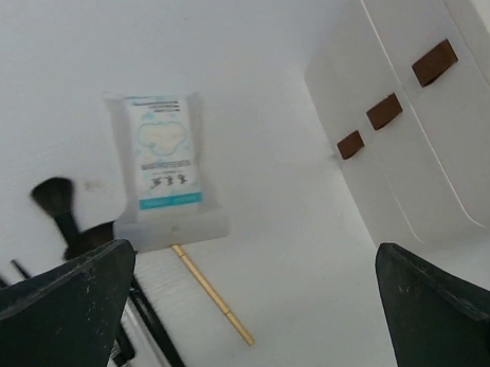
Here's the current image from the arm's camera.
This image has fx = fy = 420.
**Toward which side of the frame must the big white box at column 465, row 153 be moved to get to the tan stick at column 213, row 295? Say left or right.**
left

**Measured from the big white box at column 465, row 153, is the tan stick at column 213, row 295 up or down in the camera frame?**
down

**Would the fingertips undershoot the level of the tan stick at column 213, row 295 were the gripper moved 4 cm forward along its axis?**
Yes

